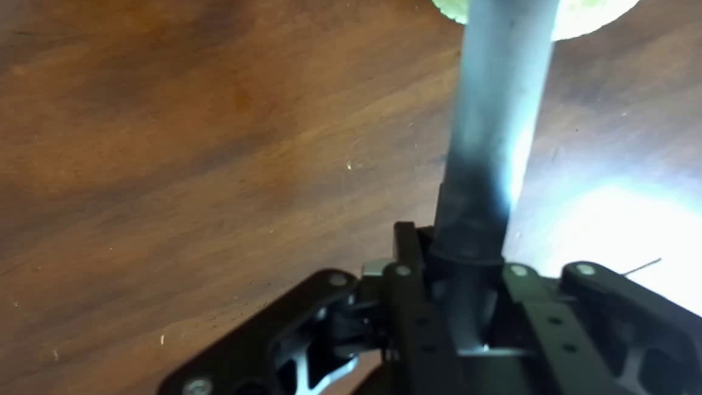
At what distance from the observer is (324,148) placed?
280mm

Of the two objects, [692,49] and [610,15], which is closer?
[610,15]

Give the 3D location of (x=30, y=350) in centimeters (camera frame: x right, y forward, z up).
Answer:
(-19.0, 25.9, -9.0)

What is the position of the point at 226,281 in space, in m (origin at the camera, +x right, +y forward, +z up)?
(-0.081, 0.289, -0.055)

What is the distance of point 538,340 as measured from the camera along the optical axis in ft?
0.299

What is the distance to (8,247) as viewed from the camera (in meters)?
0.235

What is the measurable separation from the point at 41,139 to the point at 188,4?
0.101m

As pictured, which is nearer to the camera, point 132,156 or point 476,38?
point 476,38

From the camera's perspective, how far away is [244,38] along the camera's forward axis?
240mm

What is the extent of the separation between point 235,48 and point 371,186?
12.2 cm

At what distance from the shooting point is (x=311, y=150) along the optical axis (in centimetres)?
27.8

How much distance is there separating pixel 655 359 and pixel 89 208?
25.6 cm

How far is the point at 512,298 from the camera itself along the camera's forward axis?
0.105 m

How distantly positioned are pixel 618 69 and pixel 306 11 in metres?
0.242

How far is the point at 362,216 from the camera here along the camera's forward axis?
30.9 centimetres

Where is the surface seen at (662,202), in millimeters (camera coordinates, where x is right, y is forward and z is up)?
(286, 420, -5)

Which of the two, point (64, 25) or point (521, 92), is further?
point (64, 25)

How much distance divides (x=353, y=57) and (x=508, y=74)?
0.518 feet

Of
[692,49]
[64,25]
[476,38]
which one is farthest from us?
[692,49]

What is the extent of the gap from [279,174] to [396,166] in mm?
81

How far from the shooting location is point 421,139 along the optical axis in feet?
0.991

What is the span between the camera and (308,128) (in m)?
0.272

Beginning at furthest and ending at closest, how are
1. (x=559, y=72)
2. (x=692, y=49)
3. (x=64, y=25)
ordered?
(x=692, y=49) → (x=559, y=72) → (x=64, y=25)
